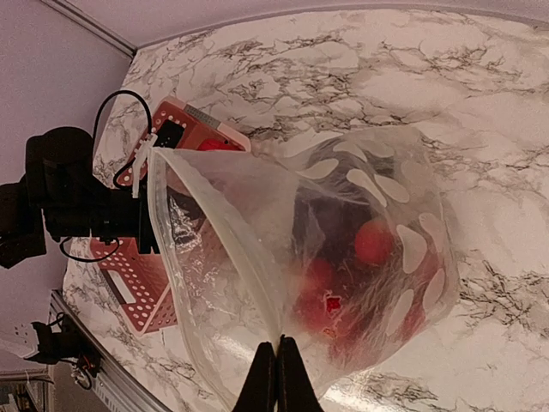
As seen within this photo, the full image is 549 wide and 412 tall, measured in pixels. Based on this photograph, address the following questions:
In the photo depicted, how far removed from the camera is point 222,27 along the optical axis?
522 mm

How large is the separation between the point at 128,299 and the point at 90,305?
26.8 centimetres

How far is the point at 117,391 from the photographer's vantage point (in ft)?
1.524

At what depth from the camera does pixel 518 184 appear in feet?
0.786

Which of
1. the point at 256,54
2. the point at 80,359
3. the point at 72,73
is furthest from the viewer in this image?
the point at 72,73

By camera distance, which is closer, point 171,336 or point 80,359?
point 171,336

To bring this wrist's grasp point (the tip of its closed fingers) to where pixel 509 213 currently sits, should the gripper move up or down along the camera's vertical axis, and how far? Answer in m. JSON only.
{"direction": "up", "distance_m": 0.042}

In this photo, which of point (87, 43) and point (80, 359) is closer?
point (80, 359)

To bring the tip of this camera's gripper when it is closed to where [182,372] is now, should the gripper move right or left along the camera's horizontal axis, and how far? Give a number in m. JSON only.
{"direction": "left", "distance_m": 0.134}

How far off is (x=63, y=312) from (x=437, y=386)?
806 millimetres

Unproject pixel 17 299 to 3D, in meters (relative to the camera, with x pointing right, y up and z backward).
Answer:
(-0.690, -0.265, -0.583)

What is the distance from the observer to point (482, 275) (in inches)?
9.63

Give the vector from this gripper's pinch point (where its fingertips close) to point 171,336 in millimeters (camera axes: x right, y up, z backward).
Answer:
(-154, -157, -327)

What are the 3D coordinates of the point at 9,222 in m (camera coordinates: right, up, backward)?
(-0.250, -0.018, -0.210)

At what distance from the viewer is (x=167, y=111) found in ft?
1.424

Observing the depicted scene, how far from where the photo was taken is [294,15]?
1.437ft

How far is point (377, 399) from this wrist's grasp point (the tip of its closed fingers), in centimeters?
26.8

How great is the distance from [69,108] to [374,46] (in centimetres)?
73.3

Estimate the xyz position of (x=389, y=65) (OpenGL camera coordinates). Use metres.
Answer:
(0.161, 0.182, -0.340)

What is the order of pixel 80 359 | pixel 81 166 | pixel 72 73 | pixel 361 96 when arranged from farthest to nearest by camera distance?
pixel 72 73 → pixel 80 359 → pixel 361 96 → pixel 81 166

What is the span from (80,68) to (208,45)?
0.407 m

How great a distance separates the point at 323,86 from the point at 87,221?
341 millimetres

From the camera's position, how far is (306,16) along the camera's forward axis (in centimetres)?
42.4

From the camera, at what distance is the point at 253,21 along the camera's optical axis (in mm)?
483

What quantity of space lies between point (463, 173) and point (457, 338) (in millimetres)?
177

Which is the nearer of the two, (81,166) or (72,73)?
(81,166)

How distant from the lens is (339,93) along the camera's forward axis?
0.368 meters
